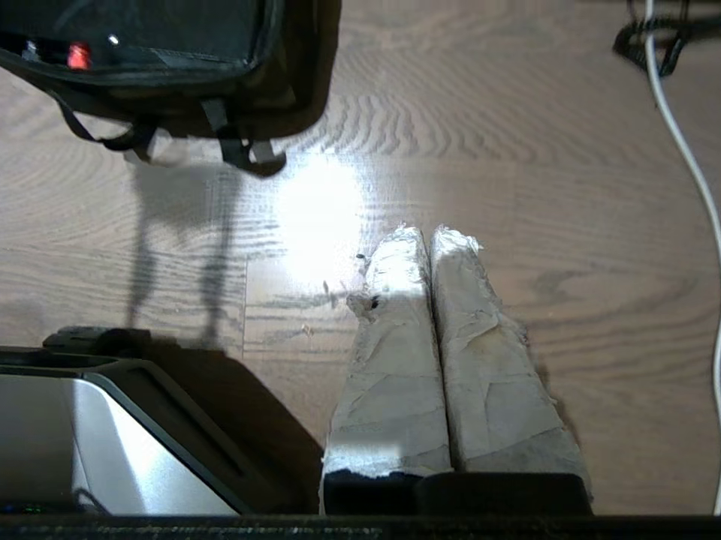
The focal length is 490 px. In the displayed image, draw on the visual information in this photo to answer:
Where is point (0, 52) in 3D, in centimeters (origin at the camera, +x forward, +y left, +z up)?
(45.4, 32.6, 19.8)

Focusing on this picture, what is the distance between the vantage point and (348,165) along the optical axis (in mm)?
600

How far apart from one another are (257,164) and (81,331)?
274 mm

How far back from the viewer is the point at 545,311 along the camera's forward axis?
58.2 centimetres

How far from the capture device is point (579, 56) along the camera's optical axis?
0.582m

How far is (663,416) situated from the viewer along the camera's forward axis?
0.576 meters

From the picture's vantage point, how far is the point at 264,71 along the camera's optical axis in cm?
46.4

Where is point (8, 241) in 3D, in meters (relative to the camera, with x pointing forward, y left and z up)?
(0.628, 0.442, 0.035)

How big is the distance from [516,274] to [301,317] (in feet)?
0.880

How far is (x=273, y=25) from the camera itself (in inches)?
17.39

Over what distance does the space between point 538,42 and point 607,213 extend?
22.7 cm

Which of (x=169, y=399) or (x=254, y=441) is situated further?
(x=254, y=441)

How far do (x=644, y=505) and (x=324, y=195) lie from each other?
555 millimetres

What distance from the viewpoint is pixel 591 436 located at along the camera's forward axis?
580mm

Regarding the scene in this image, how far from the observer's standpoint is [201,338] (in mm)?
609

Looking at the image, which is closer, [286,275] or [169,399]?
[169,399]

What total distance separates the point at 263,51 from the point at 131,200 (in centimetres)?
28.3

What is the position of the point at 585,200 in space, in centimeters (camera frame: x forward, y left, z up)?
(58.0, -27.5, 8.5)

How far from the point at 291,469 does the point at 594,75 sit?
613mm

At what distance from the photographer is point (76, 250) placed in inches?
24.46
